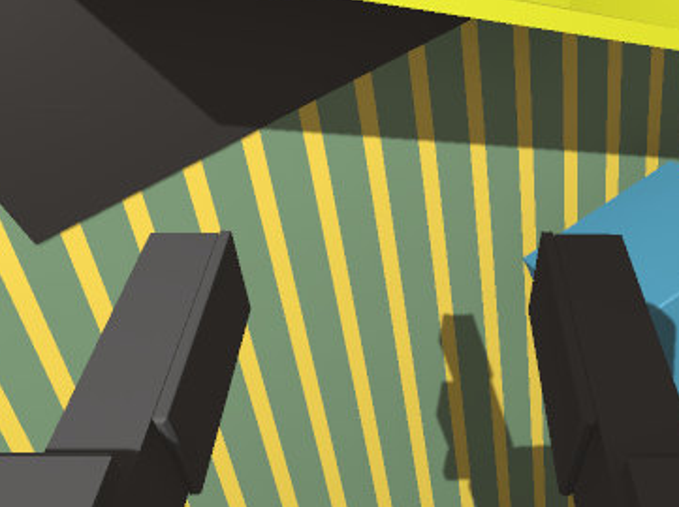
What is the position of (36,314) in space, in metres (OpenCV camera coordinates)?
(-0.110, 0.022, 0.252)

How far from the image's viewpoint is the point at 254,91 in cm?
23.2

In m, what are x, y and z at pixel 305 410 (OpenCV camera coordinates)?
(-0.014, 0.072, 0.303)

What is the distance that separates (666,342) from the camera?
242 mm

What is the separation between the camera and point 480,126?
0.260 m

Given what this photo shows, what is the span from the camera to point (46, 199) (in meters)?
0.233

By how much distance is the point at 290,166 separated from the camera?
0.249 m

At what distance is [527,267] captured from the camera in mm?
297

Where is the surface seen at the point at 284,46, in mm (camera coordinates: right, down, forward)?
(-19, -75, 227)

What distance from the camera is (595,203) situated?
0.292 metres

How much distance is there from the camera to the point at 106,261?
24.9 cm

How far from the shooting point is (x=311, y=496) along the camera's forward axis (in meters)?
0.327
